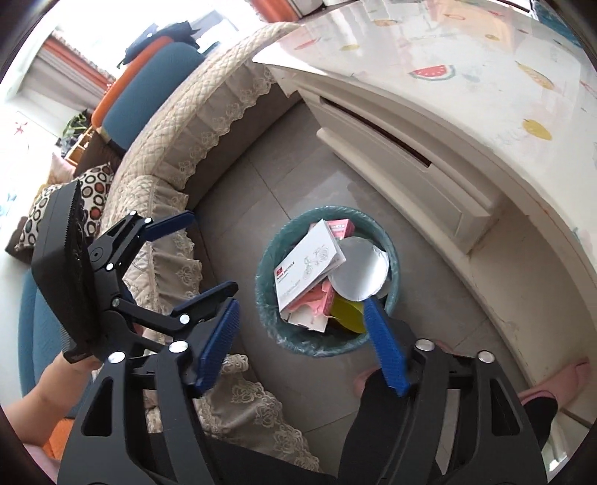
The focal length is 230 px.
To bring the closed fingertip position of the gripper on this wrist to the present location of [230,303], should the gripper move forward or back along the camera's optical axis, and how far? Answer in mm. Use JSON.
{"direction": "back", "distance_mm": 24}

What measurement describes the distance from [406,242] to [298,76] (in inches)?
19.89

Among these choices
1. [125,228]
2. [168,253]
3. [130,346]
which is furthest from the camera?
[168,253]

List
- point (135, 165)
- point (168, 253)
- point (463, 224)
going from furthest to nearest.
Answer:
1. point (135, 165)
2. point (168, 253)
3. point (463, 224)

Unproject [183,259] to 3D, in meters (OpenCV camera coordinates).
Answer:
(-0.313, 0.040, 0.551)

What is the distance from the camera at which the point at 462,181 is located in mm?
229

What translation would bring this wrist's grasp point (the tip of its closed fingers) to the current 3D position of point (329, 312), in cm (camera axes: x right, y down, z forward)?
(3.8, 5.9, 18.3)

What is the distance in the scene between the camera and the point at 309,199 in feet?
2.379

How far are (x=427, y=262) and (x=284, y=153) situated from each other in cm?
65.3

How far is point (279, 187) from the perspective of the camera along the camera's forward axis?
0.804 m

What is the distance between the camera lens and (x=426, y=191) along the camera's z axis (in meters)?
0.353

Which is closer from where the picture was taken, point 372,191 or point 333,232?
point 333,232

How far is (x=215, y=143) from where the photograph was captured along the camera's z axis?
771mm

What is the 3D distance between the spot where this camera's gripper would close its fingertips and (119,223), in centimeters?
20.1

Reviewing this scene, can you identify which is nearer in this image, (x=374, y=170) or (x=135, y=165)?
(x=374, y=170)

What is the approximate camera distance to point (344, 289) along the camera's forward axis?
1.047 feet

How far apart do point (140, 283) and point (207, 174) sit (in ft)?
2.000

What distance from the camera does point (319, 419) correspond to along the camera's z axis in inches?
19.14

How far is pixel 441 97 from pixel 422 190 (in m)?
0.236

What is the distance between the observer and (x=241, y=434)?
12.18 inches

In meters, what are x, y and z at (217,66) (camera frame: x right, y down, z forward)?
(-0.312, -0.661, 0.618)

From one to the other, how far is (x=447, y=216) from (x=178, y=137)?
2.780 feet

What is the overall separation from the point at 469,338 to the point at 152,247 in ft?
2.635

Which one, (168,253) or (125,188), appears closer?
(168,253)

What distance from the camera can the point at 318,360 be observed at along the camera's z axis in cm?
54.8

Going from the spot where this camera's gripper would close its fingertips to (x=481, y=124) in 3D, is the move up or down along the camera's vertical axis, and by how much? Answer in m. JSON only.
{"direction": "up", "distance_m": 0.140}

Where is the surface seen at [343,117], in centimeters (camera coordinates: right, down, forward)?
(8.7, -26.5, 42.3)
